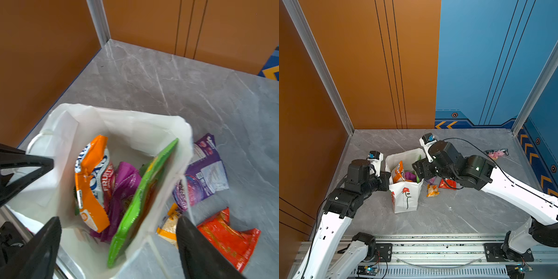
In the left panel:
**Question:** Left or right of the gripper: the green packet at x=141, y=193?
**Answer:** right

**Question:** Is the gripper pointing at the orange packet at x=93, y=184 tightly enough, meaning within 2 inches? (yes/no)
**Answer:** no

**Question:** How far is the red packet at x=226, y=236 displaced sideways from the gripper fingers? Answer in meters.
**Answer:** 0.215 meters to the right

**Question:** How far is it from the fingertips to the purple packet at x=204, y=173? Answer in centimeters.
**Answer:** approximately 33.6 centimeters

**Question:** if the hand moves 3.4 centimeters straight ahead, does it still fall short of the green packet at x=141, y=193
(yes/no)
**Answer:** yes

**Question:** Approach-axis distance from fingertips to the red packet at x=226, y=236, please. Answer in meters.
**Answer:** approximately 0.126 meters

